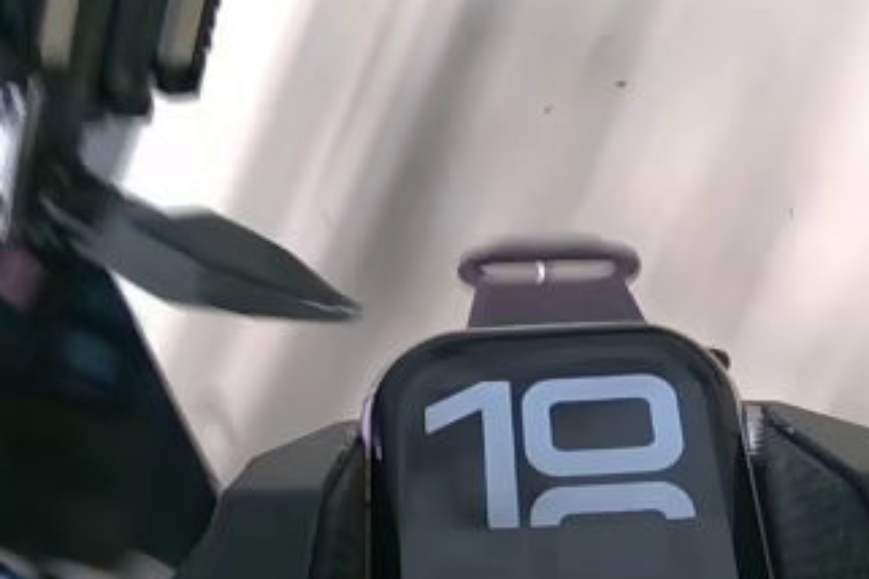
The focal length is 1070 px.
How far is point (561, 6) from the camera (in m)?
0.268
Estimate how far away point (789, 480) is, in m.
0.089
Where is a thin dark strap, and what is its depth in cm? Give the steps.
Position in the image: (531, 282)
Endpoints: (470, 285), (635, 278)
Size in the image = sqrt((635 - 470)^2 + (285 - 278)^2) = 165 px
True size: about 2.0 cm
Depth = focal length * true size / size in the image = 1070 * 2.0 / 165 = 13.0 cm
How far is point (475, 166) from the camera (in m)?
0.279
